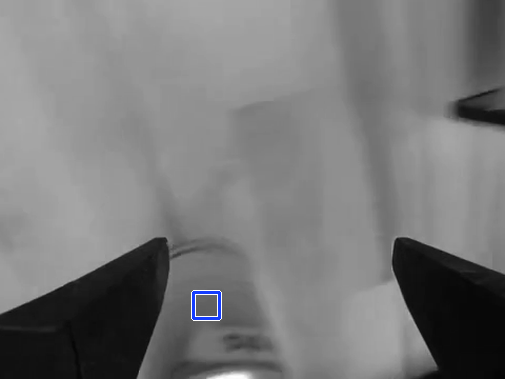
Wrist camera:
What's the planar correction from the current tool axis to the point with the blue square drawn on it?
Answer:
3.1 centimeters left, then 4.4 centimeters down
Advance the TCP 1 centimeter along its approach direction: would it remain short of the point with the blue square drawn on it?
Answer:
yep
